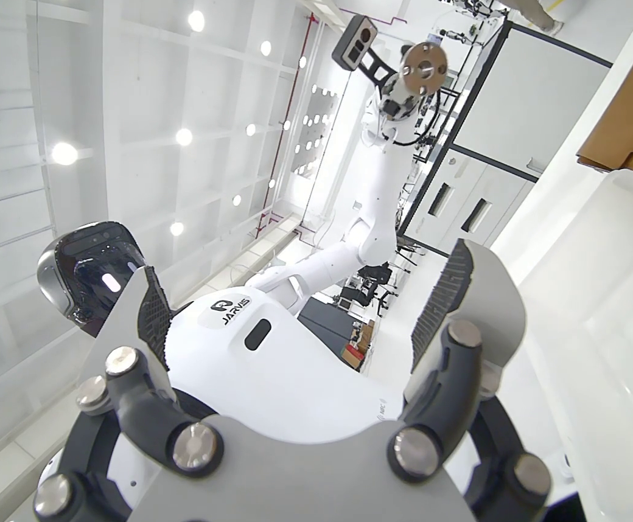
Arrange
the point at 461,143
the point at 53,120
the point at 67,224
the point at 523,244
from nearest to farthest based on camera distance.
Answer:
1. the point at 523,244
2. the point at 461,143
3. the point at 53,120
4. the point at 67,224

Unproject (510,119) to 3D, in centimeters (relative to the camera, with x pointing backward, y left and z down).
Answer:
(-86.3, -58.7, -43.0)

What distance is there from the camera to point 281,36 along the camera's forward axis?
5.424 metres

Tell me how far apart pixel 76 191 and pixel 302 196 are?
14.588 feet

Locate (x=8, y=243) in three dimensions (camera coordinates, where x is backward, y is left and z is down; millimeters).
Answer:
(-3376, 3843, -208)

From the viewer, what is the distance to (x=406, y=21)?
537.4cm

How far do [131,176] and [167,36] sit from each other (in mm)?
1971

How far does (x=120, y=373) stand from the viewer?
0.072 metres

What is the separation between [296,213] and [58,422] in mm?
6116

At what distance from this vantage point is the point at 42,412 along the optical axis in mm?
4898

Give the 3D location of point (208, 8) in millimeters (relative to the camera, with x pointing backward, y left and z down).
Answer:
(-3962, 1595, -3682)

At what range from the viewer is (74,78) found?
317.1cm

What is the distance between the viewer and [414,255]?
4291mm

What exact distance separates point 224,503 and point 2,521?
23.023 ft

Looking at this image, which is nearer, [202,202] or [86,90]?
[86,90]

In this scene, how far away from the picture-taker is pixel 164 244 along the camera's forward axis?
5.336 meters

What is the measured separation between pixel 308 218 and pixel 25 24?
5.564 m

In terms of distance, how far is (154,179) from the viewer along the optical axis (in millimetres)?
4542

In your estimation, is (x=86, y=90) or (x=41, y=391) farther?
(x=41, y=391)

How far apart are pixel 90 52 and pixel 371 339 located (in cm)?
536.8

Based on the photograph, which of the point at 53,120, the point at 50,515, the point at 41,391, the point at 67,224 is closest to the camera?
the point at 50,515

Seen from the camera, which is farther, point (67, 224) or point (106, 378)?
point (67, 224)

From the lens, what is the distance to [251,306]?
1.622ft
